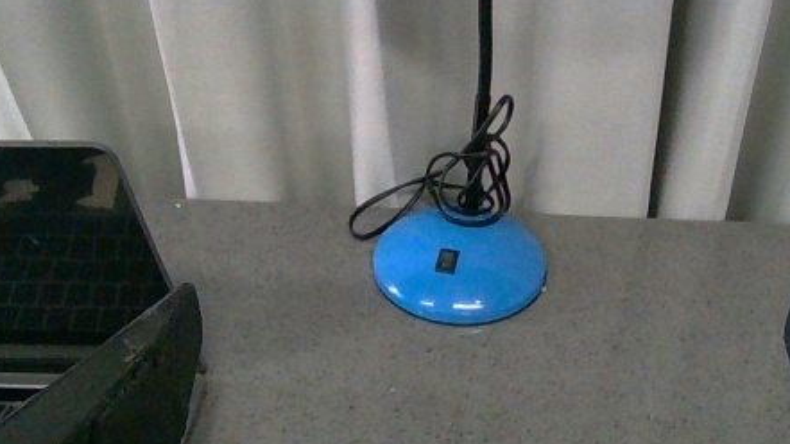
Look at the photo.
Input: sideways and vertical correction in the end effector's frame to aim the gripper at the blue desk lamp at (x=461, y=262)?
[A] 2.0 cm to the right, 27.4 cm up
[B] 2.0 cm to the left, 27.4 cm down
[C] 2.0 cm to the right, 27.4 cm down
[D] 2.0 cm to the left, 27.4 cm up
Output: [C]
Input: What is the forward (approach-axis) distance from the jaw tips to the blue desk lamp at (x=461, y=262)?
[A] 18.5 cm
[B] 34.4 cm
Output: [B]
